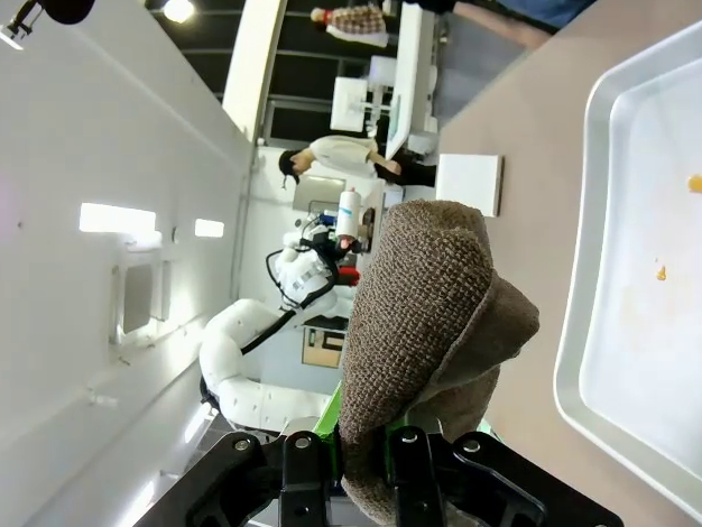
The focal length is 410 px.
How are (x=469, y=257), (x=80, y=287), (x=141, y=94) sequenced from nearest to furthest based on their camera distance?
(x=469, y=257)
(x=80, y=287)
(x=141, y=94)

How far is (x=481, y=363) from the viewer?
11.2 cm

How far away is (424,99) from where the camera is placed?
1.71 meters

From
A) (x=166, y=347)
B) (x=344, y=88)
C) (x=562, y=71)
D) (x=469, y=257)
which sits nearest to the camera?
(x=469, y=257)

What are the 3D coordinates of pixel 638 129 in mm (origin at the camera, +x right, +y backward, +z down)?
(278, -313, -131)

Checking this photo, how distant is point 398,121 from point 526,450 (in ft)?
5.67

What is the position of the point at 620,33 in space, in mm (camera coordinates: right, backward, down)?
(295, -327, -254)

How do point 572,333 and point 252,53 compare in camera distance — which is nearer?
point 572,333

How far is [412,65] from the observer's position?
1.75 meters

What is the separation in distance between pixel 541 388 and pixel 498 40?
286.4cm

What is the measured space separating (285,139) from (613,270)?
6086mm

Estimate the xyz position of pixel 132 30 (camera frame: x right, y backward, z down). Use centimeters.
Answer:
(-144.0, -213.0, -154.5)

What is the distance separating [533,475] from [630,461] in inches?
10.43

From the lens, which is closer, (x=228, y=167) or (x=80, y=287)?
(x=80, y=287)

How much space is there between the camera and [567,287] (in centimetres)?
43.3

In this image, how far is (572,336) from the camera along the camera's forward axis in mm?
376

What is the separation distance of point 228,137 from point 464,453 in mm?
5199

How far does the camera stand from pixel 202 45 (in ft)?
17.89

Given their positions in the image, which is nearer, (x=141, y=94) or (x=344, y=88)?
(x=141, y=94)

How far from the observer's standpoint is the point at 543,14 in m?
0.57

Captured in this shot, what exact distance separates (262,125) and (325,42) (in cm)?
168.0

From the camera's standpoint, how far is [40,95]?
1.46m

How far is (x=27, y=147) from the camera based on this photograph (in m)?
1.45
